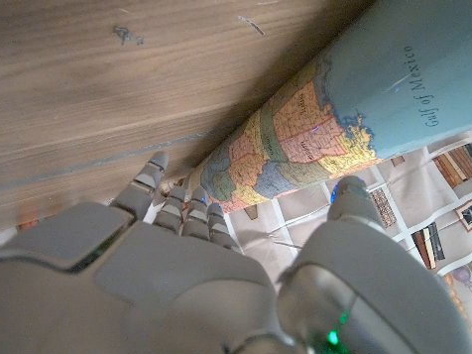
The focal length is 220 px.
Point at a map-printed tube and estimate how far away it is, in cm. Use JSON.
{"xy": [418, 75], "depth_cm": 16.1}
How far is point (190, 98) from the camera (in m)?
0.267
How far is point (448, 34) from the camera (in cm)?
14.4
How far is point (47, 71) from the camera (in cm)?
17.2
